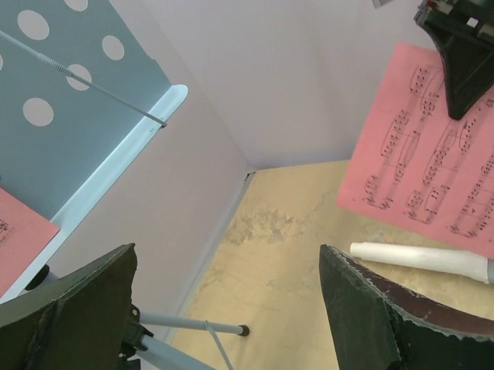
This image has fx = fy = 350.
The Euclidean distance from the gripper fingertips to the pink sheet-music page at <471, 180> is 38.0 cm.
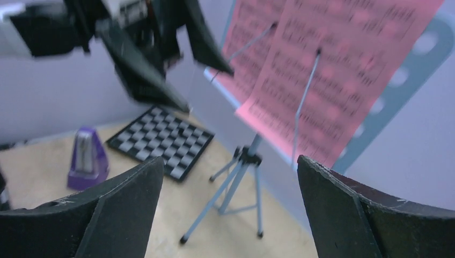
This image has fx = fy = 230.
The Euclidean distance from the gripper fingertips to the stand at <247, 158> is 42.7 cm.
